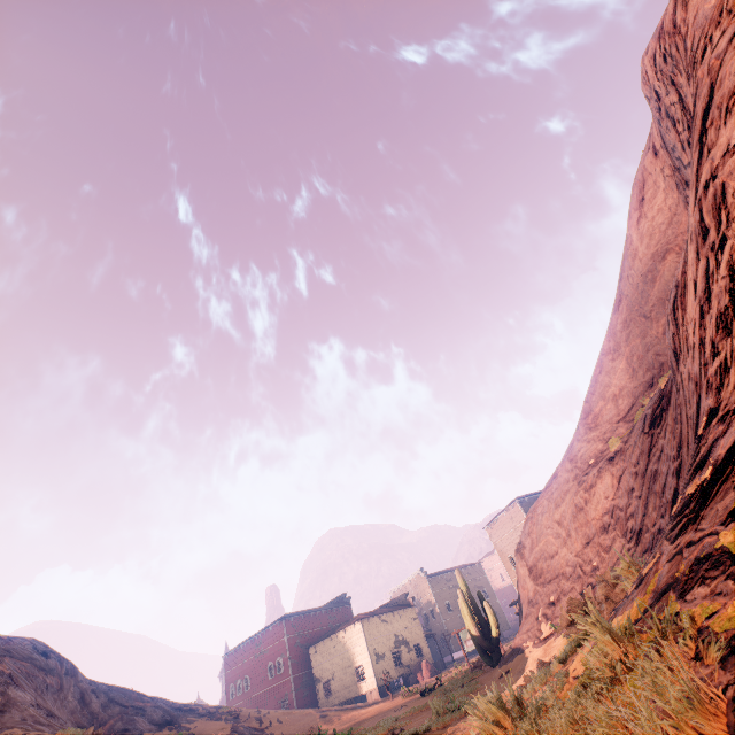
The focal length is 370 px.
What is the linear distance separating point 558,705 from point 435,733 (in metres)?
8.69

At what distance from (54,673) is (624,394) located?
34.3 m

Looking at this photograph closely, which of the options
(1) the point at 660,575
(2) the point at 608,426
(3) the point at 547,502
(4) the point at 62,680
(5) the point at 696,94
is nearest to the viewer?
(1) the point at 660,575

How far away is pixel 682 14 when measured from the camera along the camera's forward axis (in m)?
6.51

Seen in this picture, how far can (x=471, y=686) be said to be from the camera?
14359 mm

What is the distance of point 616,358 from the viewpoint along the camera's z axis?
634 inches

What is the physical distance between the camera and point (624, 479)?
11711 mm

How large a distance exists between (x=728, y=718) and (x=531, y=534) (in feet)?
65.5

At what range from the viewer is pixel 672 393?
26.8ft

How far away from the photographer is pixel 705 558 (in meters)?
2.27

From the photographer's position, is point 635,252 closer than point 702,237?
No

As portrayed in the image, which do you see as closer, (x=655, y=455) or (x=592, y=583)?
(x=655, y=455)

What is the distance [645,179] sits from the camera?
13242 millimetres

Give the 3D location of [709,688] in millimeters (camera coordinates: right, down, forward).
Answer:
(1390, 1306, 1495)

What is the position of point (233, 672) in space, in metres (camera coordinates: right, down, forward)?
(-18.85, 42.96, 51.78)

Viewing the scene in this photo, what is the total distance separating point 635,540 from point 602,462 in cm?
472

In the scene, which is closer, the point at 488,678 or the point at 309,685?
the point at 488,678

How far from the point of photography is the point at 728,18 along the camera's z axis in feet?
14.8

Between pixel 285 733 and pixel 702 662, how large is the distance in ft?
117

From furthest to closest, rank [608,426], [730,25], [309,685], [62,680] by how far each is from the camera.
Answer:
[309,685], [62,680], [608,426], [730,25]

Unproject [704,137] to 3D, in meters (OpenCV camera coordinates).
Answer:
(4.10, -2.80, 4.47)

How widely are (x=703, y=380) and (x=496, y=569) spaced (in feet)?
281

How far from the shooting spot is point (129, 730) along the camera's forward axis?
862 inches
